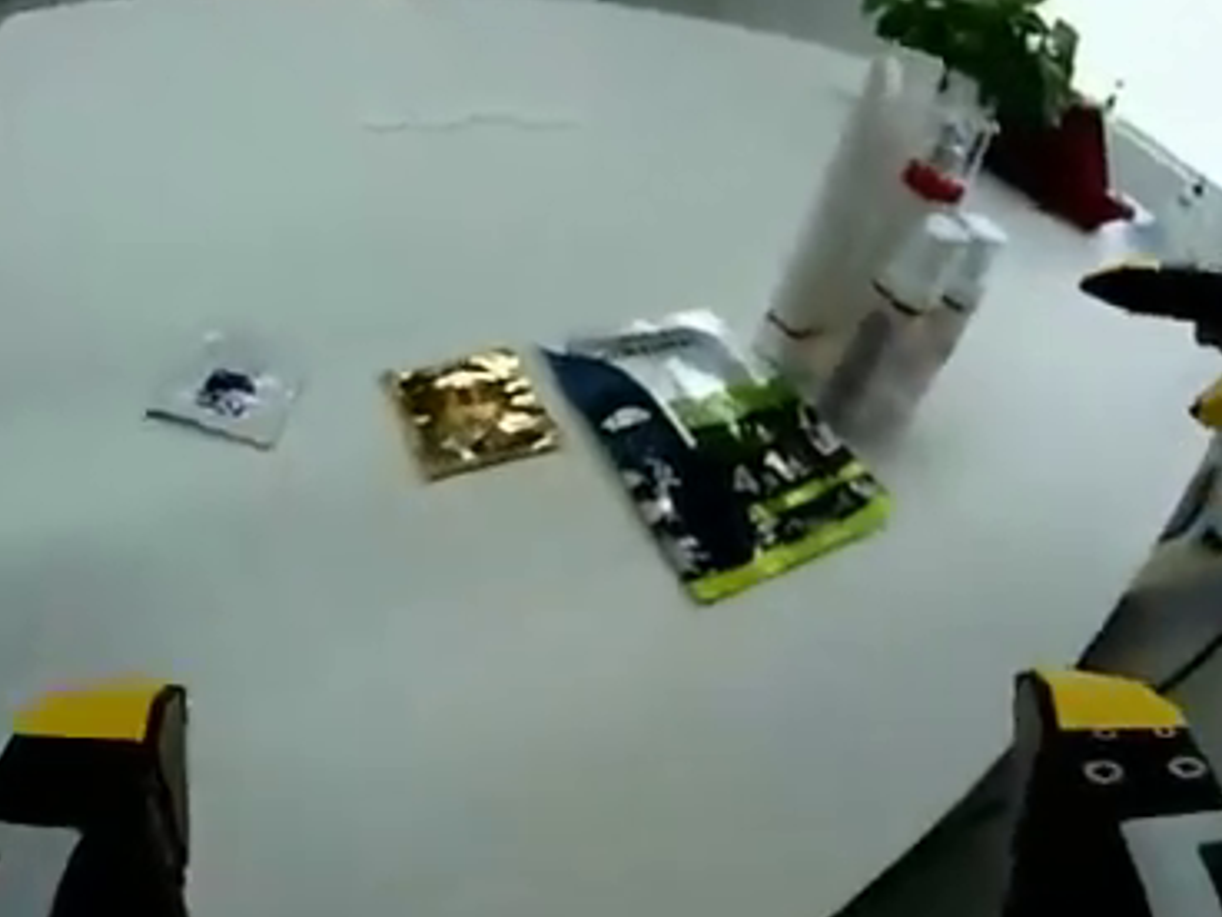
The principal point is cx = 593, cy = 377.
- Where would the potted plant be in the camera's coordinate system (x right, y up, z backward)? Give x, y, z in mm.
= (587, 488, -825)
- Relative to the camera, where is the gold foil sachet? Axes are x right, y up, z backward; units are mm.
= (-50, -21, -305)
